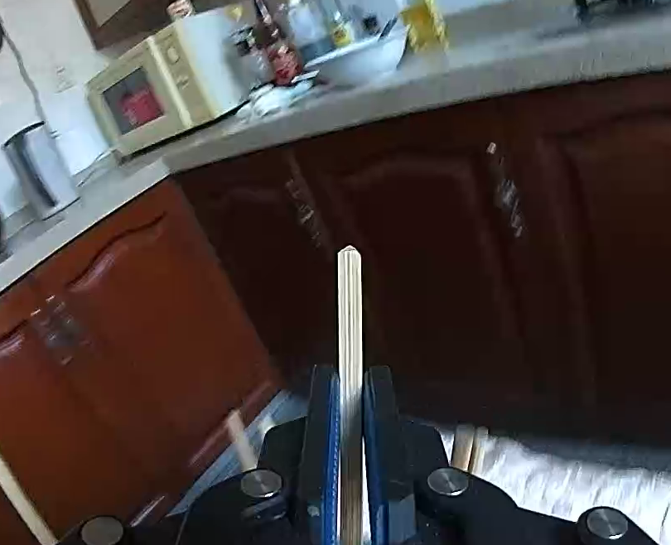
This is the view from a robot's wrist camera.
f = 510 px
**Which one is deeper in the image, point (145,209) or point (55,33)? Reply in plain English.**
Ranking point (55,33) and point (145,209) by depth, the farther comes out as point (55,33).

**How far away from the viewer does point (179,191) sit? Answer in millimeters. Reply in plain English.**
The range from the camera to point (179,191) is 1179 millimeters.

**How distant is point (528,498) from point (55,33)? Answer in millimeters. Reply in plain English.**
The distance from point (55,33) to point (528,498) is 1787 millimeters.

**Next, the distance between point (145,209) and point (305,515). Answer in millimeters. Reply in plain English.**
The vector from point (145,209) to point (305,515) has a length of 1135 millimeters.

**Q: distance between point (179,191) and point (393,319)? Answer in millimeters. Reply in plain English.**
Straight-line distance, point (179,191) to point (393,319): 589 millimeters.

